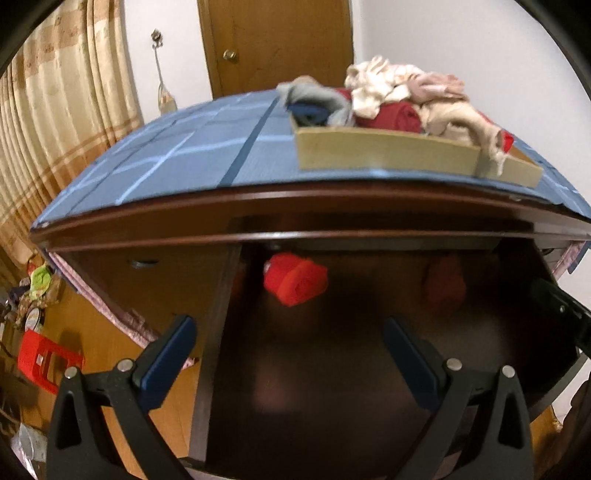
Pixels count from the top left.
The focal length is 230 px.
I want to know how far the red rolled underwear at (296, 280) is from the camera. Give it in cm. 24 cm.
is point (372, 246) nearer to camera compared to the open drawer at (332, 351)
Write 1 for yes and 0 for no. 0
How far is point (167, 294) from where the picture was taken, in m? 0.35 m.
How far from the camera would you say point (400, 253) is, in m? 0.28 m.
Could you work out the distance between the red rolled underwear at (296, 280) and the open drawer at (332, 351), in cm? 8 cm.
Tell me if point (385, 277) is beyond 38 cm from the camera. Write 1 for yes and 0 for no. 0
